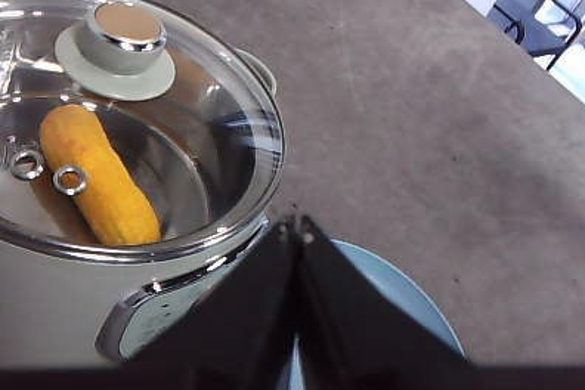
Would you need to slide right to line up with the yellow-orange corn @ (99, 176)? no
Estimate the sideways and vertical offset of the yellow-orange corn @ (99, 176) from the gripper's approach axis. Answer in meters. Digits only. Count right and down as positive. [-0.125, 0.123]
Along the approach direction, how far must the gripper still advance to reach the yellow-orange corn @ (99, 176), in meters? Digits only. 0.272
